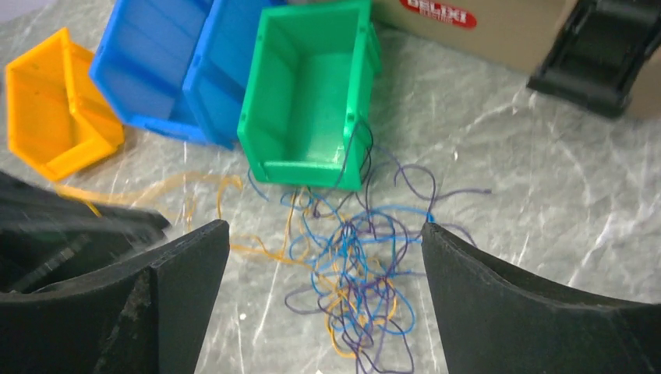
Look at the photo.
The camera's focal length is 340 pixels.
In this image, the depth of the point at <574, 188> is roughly 12.1 in.
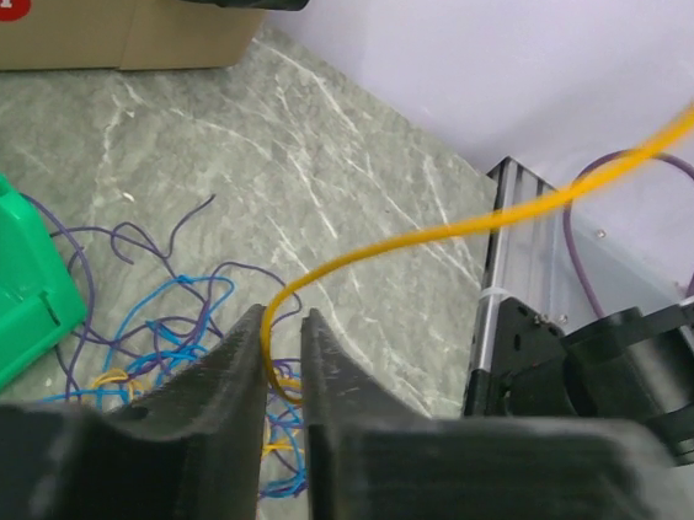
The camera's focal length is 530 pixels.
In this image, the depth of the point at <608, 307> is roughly 21.8 in.
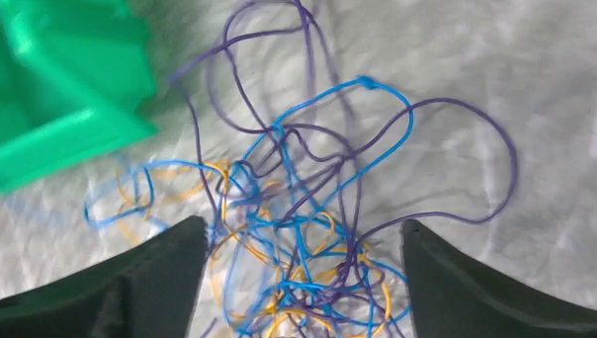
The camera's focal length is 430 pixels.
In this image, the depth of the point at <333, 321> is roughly 9.1 in.
